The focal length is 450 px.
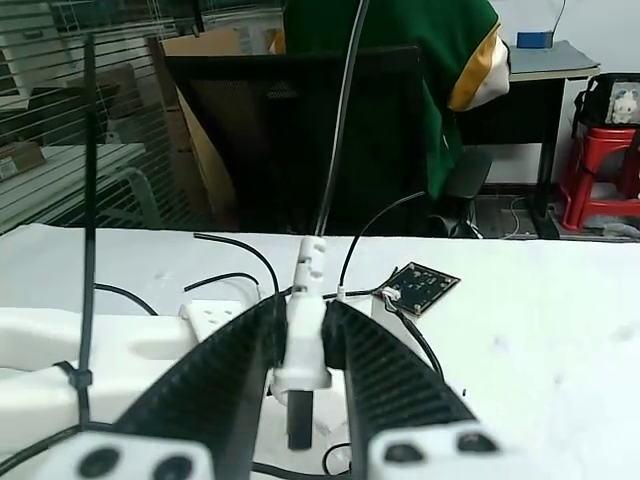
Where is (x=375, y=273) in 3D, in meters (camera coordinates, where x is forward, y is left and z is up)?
(0.511, -0.069, -0.044)

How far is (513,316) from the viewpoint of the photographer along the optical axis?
421mm

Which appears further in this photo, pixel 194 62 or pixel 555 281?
pixel 194 62

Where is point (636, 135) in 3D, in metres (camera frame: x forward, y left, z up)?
(1.278, -0.905, 0.278)

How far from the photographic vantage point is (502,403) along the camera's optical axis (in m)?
0.344

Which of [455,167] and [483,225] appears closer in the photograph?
[455,167]

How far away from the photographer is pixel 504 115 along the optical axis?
144.4cm

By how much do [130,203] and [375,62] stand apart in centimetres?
93.8

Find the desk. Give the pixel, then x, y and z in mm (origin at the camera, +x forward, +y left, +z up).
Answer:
(549, 331), at (399, -205, -85)

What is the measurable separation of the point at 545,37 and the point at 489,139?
0.398m

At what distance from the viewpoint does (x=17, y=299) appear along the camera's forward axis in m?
0.585

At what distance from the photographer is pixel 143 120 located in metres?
1.338

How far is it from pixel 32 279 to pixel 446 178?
0.738 meters

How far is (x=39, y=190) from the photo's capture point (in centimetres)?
107.8

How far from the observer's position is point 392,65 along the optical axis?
2.201ft

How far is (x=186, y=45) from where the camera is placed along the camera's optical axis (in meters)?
1.095

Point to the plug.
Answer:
(300, 355)

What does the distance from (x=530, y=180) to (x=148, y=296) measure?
1.453 meters
